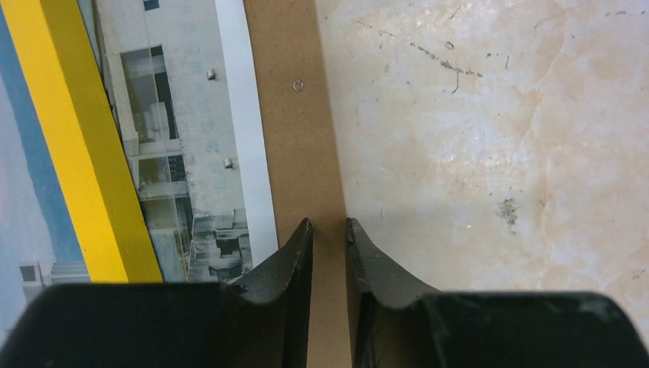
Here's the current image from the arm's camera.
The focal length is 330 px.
The yellow bar located at (46, 22) lies roughly 6.1 in from the fingertips.
